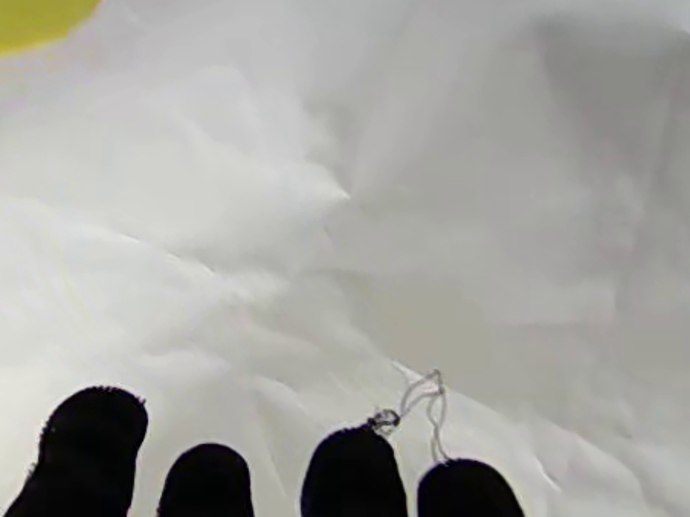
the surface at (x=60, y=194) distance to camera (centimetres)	83.8
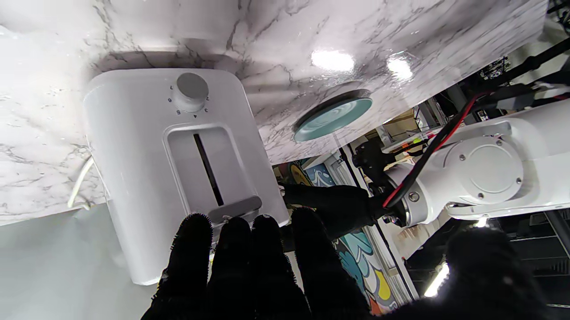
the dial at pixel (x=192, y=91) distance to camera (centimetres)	18.2
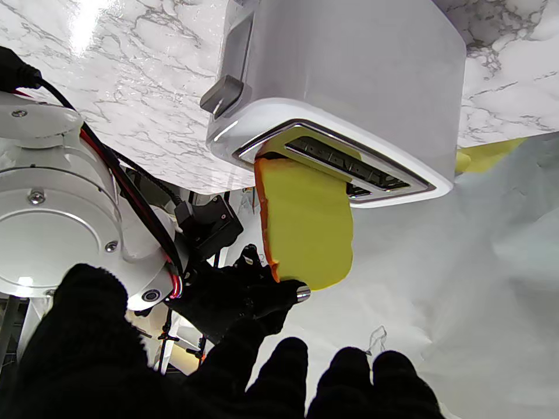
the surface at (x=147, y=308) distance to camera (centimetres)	24.4
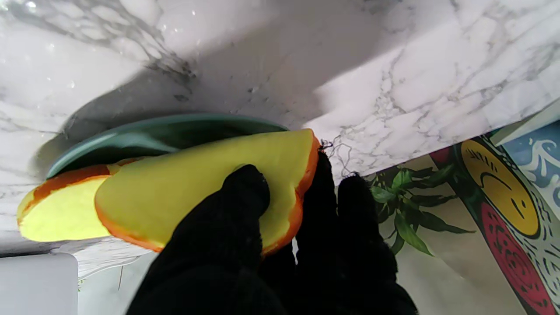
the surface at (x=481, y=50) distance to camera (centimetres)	17.5
